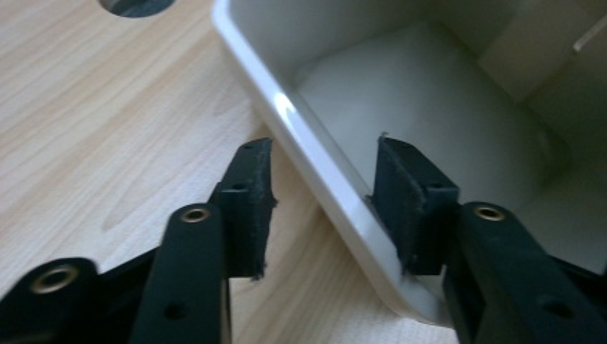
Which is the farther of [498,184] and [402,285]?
[498,184]

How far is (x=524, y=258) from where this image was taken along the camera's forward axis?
2.34 inches

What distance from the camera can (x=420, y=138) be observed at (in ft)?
0.566

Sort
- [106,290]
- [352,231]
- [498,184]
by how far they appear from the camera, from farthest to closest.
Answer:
[498,184], [352,231], [106,290]

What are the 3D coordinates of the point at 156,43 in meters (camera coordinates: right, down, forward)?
(-0.088, -0.078, 0.187)

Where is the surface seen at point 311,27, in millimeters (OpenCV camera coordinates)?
(5, -76, 165)

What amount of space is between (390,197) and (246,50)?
65 mm

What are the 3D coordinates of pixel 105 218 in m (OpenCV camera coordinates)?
(-0.089, 0.021, 0.140)

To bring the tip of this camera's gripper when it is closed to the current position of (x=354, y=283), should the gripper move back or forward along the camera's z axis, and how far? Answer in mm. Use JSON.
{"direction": "forward", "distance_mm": 27}

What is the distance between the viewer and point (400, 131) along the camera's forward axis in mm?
173

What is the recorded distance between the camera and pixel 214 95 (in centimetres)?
17.5

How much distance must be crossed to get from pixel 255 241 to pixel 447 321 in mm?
54

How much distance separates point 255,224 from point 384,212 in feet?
0.134

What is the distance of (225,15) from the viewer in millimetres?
107

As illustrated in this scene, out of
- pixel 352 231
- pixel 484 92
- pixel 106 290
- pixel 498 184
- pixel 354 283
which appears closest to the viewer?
pixel 106 290

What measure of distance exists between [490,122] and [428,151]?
46 millimetres

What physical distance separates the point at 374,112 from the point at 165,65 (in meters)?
0.125

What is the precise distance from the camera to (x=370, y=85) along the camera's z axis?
182 mm

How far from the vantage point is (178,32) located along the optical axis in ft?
0.634

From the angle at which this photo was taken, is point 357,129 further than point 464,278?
Yes

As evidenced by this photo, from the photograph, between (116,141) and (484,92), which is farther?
(484,92)

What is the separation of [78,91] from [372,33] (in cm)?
17.3

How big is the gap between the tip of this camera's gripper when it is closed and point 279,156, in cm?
5.7

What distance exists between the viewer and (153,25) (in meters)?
0.194

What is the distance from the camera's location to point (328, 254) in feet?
0.471

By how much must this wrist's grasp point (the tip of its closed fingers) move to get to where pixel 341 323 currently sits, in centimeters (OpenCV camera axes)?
(0.6, 5.8, 1.9)

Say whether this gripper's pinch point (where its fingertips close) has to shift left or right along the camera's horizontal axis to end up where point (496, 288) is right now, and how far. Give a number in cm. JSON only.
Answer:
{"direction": "right", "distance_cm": 2.5}
